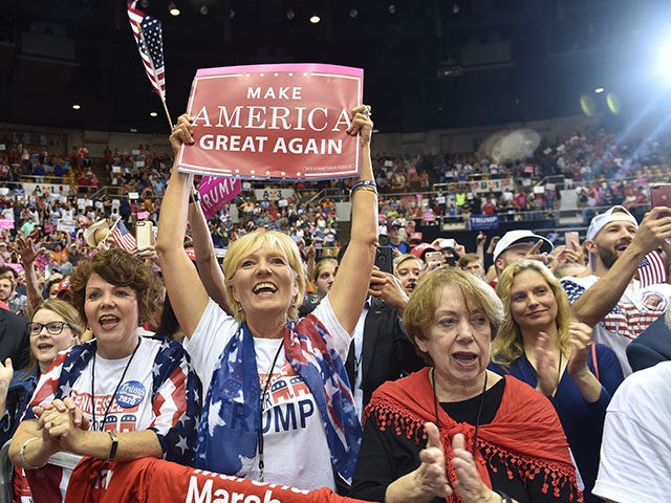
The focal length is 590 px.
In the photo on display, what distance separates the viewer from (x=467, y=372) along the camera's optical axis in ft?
5.80

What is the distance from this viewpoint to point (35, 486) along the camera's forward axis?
81.5 inches

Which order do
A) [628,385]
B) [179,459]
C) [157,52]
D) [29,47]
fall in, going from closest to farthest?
1. [628,385]
2. [179,459]
3. [157,52]
4. [29,47]

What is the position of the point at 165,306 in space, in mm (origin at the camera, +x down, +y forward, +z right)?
(275, 2969, -852)

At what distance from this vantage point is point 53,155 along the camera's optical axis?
24.0 meters

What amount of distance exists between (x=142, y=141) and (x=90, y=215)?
28.7 ft

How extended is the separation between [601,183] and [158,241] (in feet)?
61.5

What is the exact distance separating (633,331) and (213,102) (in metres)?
2.45

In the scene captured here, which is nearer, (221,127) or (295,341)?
(295,341)

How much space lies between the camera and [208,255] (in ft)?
8.54

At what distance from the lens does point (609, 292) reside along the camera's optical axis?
8.82ft

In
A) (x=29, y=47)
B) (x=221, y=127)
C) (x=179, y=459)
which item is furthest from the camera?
(x=29, y=47)

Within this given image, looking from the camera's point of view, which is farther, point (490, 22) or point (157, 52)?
point (490, 22)

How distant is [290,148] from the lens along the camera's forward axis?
8.44 ft

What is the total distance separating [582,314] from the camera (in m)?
2.80

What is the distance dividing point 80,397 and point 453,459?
1.37 m

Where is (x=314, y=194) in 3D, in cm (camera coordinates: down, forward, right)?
(-215, 2230, -81)

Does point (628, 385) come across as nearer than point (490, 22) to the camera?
Yes

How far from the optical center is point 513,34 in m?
22.1

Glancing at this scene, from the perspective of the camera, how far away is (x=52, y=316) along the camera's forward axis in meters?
3.12

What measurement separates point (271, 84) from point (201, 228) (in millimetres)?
716

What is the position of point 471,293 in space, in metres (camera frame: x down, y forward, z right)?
(0.13, 1.84, 0.42)

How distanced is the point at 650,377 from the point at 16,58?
22.8 m
